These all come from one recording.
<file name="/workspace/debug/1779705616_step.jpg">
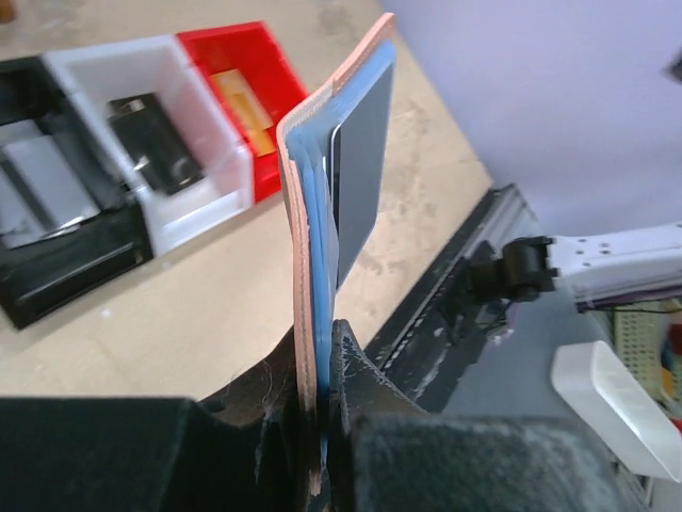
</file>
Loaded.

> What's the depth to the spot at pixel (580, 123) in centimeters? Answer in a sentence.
Seen from the camera, the spot at pixel (580, 123) lies at a depth of 73.8 centimeters.
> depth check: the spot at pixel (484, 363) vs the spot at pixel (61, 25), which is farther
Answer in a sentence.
In this photo, of the spot at pixel (484, 363) and the spot at pixel (61, 25), the more distant one is the spot at pixel (484, 363).
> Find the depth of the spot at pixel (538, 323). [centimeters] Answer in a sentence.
The distance between the lens and the spot at pixel (538, 323) is 79.8 centimeters.
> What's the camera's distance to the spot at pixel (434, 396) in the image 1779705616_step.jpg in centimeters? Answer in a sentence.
Along the camera's viewing axis, the spot at pixel (434, 396) in the image 1779705616_step.jpg is 58.3 centimeters out.
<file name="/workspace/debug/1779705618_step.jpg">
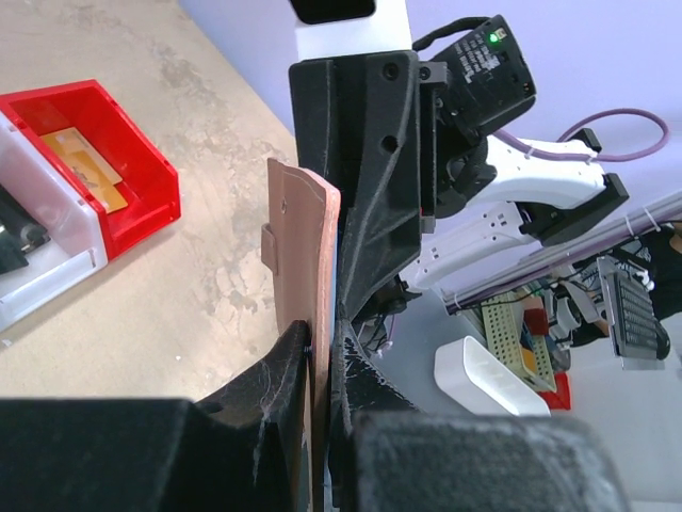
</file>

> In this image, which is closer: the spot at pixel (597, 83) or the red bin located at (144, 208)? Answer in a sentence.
Between the spot at pixel (597, 83) and the red bin located at (144, 208), the one that comes first in depth is the red bin located at (144, 208).
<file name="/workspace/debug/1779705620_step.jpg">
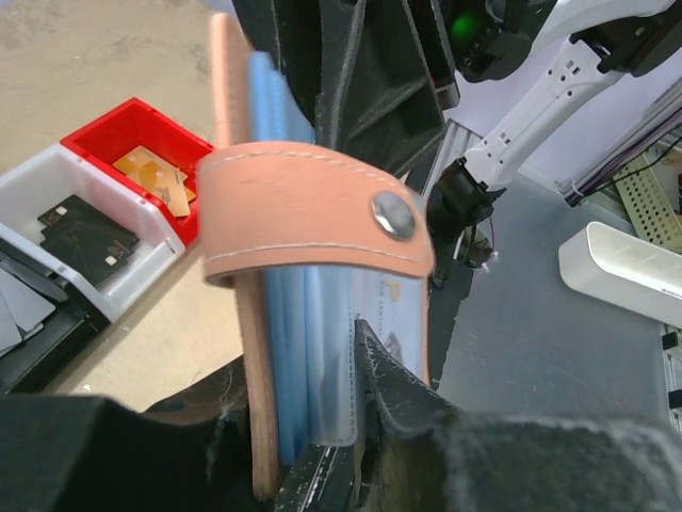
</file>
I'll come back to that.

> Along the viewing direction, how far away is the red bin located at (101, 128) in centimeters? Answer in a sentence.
The z-distance from the camera to the red bin located at (101, 128) is 52.0 centimeters.
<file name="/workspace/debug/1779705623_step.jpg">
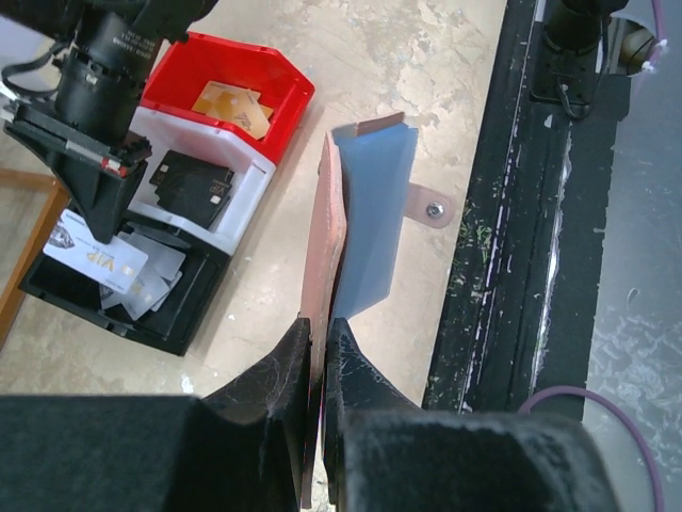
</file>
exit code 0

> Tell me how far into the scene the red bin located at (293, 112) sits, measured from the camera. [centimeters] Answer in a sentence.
The camera sees the red bin located at (293, 112) at a depth of 51.7 centimeters.
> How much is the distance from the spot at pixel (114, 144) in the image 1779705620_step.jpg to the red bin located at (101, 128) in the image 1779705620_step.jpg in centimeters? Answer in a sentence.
Measured point to point, the spot at pixel (114, 144) in the image 1779705620_step.jpg and the red bin located at (101, 128) in the image 1779705620_step.jpg are 3.7 centimeters apart.
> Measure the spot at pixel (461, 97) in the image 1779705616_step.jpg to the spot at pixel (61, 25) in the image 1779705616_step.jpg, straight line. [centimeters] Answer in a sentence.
A straight line from the spot at pixel (461, 97) in the image 1779705616_step.jpg to the spot at pixel (61, 25) in the image 1779705616_step.jpg would be 67.2 centimeters long.
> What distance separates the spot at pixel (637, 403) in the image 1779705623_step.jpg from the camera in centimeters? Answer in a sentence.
The spot at pixel (637, 403) in the image 1779705623_step.jpg has a depth from the camera of 38.9 centimeters.
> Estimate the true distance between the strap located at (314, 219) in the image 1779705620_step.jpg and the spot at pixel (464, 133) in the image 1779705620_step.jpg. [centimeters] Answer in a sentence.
The spot at pixel (464, 133) in the image 1779705620_step.jpg lies at a distance from the strap located at (314, 219) in the image 1779705620_step.jpg of about 88.2 centimeters.
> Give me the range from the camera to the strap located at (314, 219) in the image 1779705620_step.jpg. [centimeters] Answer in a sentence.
The distance from the camera to the strap located at (314, 219) in the image 1779705620_step.jpg is 7.3 centimeters.
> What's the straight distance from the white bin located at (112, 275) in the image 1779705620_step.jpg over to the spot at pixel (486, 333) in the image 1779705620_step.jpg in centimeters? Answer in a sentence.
The actual distance between the white bin located at (112, 275) in the image 1779705620_step.jpg and the spot at pixel (486, 333) in the image 1779705620_step.jpg is close to 52.1 centimeters.
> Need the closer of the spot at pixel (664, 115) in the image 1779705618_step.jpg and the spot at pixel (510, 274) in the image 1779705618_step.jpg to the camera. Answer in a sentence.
Comparing the spot at pixel (664, 115) in the image 1779705618_step.jpg with the spot at pixel (510, 274) in the image 1779705618_step.jpg, the nearer to the camera is the spot at pixel (664, 115) in the image 1779705618_step.jpg.
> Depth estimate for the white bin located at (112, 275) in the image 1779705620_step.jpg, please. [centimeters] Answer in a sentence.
The white bin located at (112, 275) in the image 1779705620_step.jpg appears at a camera distance of 49.0 centimeters.
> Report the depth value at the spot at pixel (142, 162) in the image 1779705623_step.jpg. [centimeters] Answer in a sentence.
The camera depth at the spot at pixel (142, 162) in the image 1779705623_step.jpg is 38.0 centimeters.
